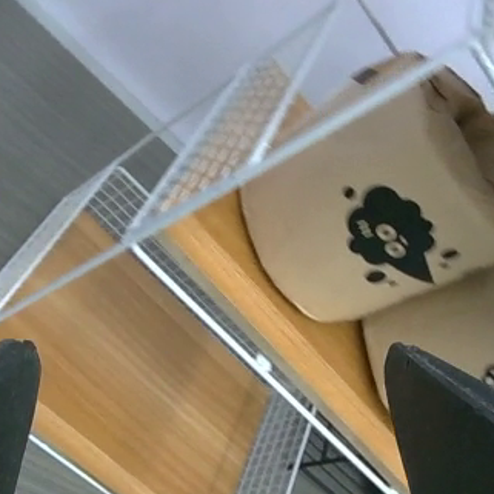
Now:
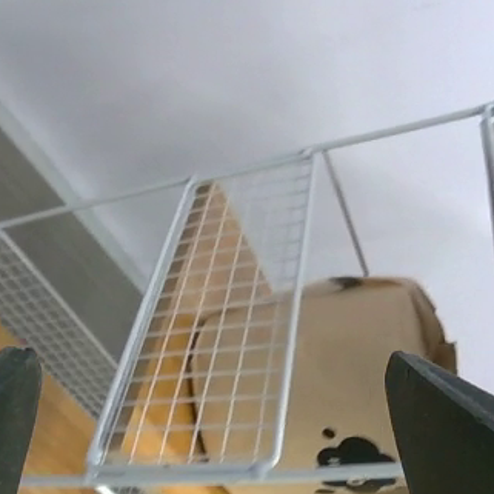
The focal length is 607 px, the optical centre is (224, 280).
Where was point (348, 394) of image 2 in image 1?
[359, 148]
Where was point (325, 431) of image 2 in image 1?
[348, 192]
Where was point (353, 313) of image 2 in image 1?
[367, 89]
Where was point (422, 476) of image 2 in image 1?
on the gripper
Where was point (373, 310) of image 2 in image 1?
[384, 79]
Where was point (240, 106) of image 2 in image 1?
[333, 42]
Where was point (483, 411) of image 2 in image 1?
on the gripper
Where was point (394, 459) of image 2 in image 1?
[418, 204]
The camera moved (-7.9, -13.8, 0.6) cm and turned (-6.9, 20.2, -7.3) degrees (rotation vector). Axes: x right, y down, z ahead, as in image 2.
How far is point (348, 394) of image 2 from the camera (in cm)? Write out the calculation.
Same point in image 1: (359, 148)
Lens distortion: small
With the camera's turn undone = (359, 148) rotated by (6.9, -20.2, 7.3) degrees = (164, 77)
Shift in y = 77 - 394 = -317 px
Pixels from centre = 77 - 280 = -203 px
Depth = (focal length * move down - pixels from centre * move ahead) / shift = (607 * (-13.8) - (-203) * 0.6) / (-317) = (-8376.6 - (-121.8)) / (-317) = -8254.8 / (-317) = 26.0 cm
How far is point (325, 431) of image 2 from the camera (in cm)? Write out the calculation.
Same point in image 1: (348, 192)
Lens distortion: small
With the camera's turn undone = (348, 192) rotated by (6.9, -20.2, 7.3) degrees = (147, 120)
Shift in y = 120 - 431 = -311 px
Pixels from centre = 120 - 280 = -160 px
Depth = (focal length * move down - pixels from centre * move ahead) / shift = (607 * (-13.8) - (-160) * 0.6) / (-311) = (-8376.6 - (-96)) / (-311) = -8280.6 / (-311) = 26.6 cm
